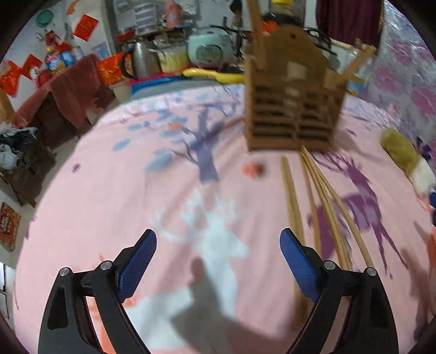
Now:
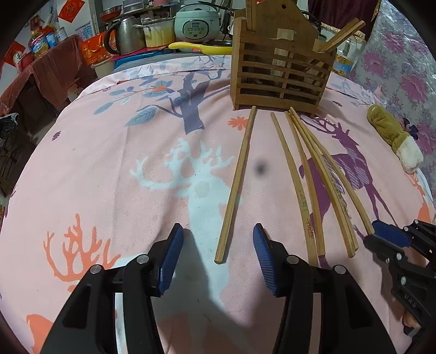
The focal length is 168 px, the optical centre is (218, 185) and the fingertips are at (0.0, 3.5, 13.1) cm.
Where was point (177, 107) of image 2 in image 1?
[192, 152]
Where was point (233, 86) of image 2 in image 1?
[247, 129]
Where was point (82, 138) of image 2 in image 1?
[102, 177]
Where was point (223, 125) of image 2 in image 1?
[237, 173]
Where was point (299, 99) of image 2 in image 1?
[312, 139]
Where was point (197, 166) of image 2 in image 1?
[211, 219]
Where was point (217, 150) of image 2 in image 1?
[230, 202]
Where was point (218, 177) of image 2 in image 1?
[230, 230]
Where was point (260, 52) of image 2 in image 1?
[271, 94]
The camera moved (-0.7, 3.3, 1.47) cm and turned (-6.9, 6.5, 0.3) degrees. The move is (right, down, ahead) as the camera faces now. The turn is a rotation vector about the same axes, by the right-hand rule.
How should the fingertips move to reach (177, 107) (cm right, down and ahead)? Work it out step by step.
In image 1: (192, 152)
Lens distortion: too large to triangulate
Depth ≈ 21.5 cm
Right of the camera ≈ -5.9 cm
Down from the camera ≈ -11.1 cm
From the fingertips = (right, down, depth) − fingertips = (-5.9, -11.1, 21.5) − (0.0, 3.5, 13.1) = (-5.9, -14.6, 8.4) cm
Between the fingers? no
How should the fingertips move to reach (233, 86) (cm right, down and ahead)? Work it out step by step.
In image 1: (247, 129)
Lens distortion: too large to triangulate
Depth ≈ 21.3 cm
Right of the camera ≈ 2.2 cm
Down from the camera ≈ -14.4 cm
From the fingertips = (right, down, depth) − fingertips = (2.2, -14.4, 21.3) − (0.0, 3.5, 13.1) = (2.2, -17.9, 8.2) cm
Between the fingers? no
